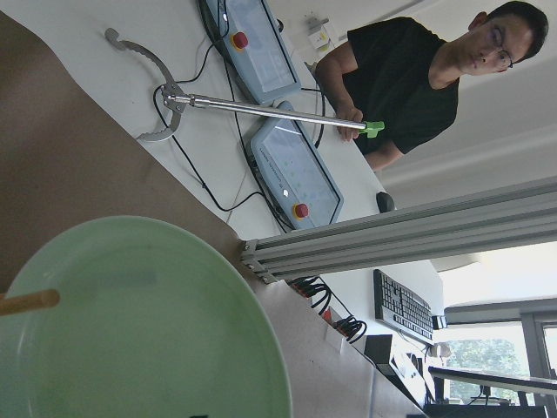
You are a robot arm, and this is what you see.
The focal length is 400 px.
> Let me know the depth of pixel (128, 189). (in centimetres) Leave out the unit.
43.5
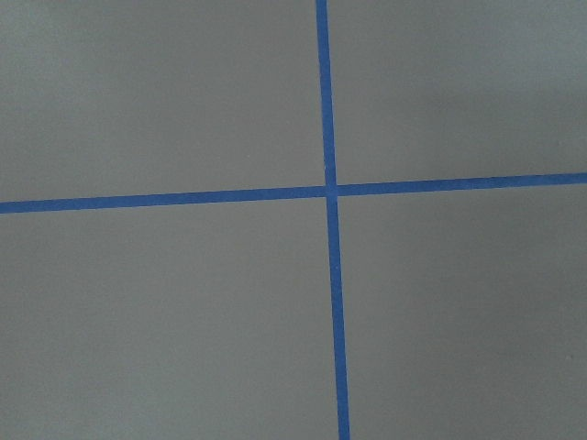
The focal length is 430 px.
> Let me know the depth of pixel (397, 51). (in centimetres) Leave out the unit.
38.7
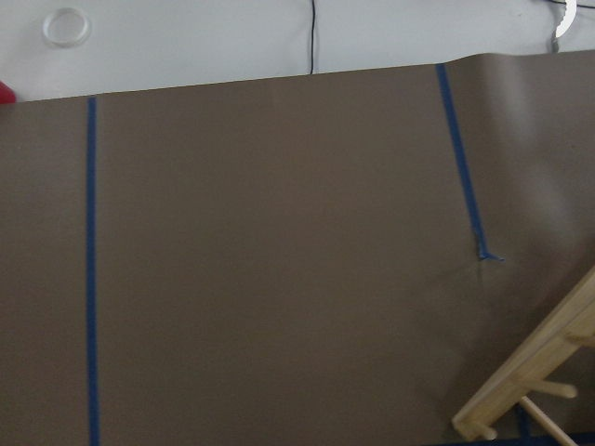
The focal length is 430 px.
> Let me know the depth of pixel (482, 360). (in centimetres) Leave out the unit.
42.1
